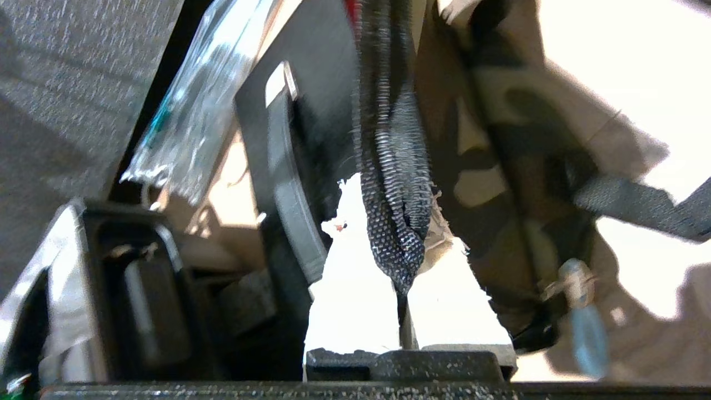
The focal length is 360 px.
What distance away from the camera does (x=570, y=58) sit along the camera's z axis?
267mm

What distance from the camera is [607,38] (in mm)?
250

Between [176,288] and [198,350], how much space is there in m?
0.058

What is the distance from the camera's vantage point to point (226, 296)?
355 mm

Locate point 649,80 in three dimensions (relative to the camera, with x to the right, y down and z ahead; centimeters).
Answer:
(19.2, -7.8, 23.2)

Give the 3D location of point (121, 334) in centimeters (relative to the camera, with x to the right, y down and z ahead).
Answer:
(-17.7, 10.1, 26.7)

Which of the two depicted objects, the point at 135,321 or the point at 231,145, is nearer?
the point at 135,321

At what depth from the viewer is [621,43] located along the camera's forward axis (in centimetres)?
24.4

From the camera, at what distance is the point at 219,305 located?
13.83 inches

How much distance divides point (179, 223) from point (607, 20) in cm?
68.5

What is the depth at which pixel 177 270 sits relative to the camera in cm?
32.5

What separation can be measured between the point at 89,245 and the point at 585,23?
0.423m

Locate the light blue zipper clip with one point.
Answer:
(585, 333)

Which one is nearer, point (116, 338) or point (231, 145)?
point (116, 338)

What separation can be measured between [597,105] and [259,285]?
0.325m

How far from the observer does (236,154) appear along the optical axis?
0.562 m

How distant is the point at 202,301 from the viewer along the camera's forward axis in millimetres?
326
